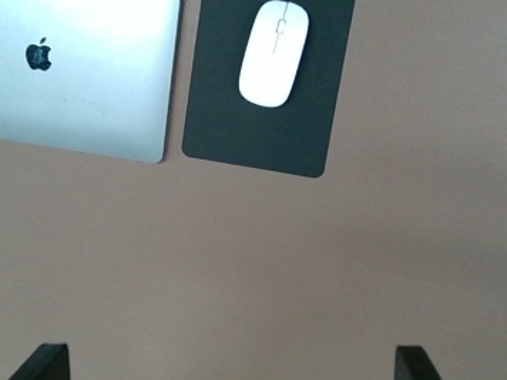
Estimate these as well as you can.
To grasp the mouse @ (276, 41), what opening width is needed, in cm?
about 5.9 centimetres

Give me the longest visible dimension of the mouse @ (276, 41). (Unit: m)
about 0.113 metres

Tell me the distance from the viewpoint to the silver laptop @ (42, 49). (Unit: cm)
about 61.0 centimetres

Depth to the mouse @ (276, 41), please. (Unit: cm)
about 58.5 centimetres

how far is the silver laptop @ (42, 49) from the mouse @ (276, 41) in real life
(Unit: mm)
about 261 millimetres

